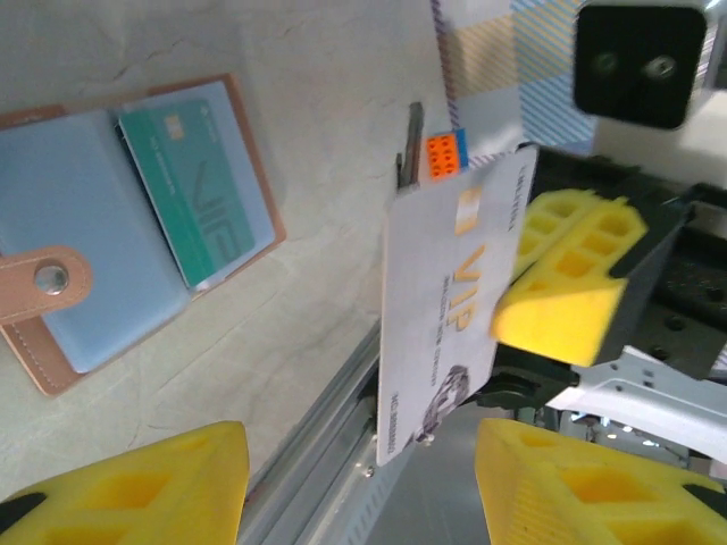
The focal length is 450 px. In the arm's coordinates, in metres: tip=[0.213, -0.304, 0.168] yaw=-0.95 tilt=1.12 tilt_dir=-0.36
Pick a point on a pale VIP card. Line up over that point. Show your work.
Pale VIP card: pixel (452, 232)
Spot straight below the gripper: (18, 382)
Offset right in the image: about 0.015 m
Offset up in the image: about 0.045 m
Image right, in the arm's axes = (cos(yaw), sin(yaw)) = (cos(-0.95), sin(-0.95)) = (0.582, -0.813)
Image up, in the arm's axes = (-sin(yaw), cos(yaw)) = (0.813, 0.582)
Move = offset right * image right + offset up * image up = 0.015 * (0.582, -0.813) + 0.045 * (0.813, 0.582) = (0.045, 0.014) m
Target = tip + move = (0.213, -0.304) + (0.045, 0.014) = (0.258, -0.290) m
Length of the move = sqrt(0.045^2 + 0.014^2) = 0.047 m
Lined up to begin with (within 0.02 m)? 0.047 >= 0.02, so no
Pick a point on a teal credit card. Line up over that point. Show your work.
Teal credit card: pixel (173, 141)
Spot straight below the gripper: (18, 382)
Offset right in the image: about 0.054 m
Offset up in the image: about 0.109 m
Image right, in the arm's axes = (cos(yaw), sin(yaw)) = (cos(-0.95), sin(-0.95)) = (0.582, -0.813)
Image up, in the arm's axes = (-sin(yaw), cos(yaw)) = (0.813, 0.582)
Move = offset right * image right + offset up * image up = 0.054 * (0.582, -0.813) + 0.109 * (0.813, 0.582) = (0.120, 0.020) m
Target = tip + move = (0.213, -0.304) + (0.120, 0.020) = (0.333, -0.284) m
Length of the move = sqrt(0.120^2 + 0.020^2) = 0.122 m
Lined up to begin with (within 0.02 m)? 0.122 >= 0.02, so no
